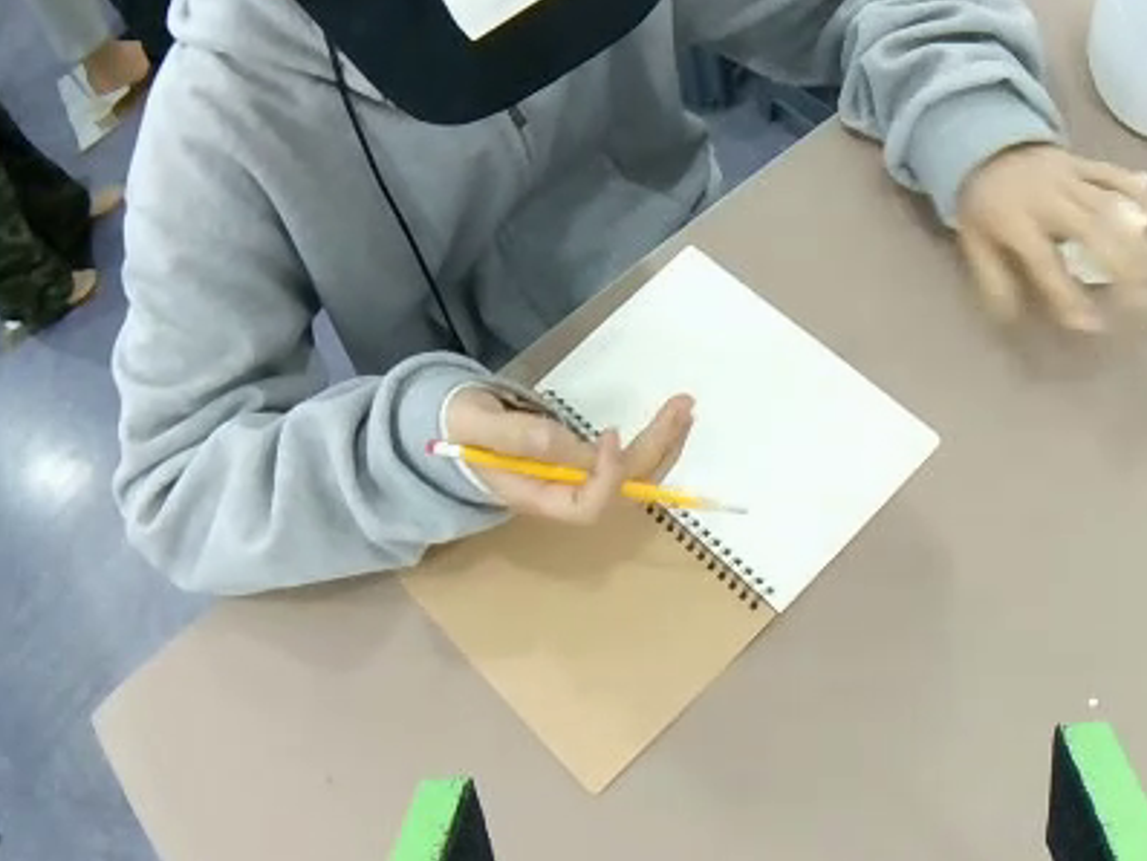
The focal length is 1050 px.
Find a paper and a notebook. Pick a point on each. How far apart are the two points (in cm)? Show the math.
Paper: at (798, 443), depth ~ 60.6 cm
Notebook: at (605, 625), depth ~ 58.1 cm
Difference in the image plane ~ 15.1 cm
Depth difference = 60.6 - 58.1 = 2.5 cm
Distance = sqrt(difference in the image plane**2 + depth difference**2) = sqrt(15.1**2 + 2.5**2) = 15.3 cm
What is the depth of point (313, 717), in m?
0.585
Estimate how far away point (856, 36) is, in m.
0.651
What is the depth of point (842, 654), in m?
0.557
